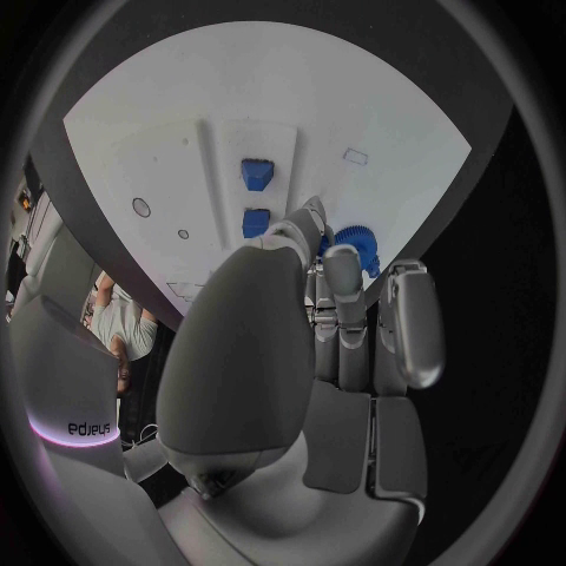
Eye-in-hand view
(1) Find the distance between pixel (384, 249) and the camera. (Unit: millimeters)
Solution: I'd say 180 mm.
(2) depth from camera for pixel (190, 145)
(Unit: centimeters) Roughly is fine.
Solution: Depth: 8 cm.
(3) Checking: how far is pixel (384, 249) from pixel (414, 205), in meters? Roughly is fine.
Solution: Just about 0.06 m.
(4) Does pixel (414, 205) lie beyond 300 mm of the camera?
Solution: no
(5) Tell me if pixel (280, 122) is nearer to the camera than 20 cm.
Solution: yes
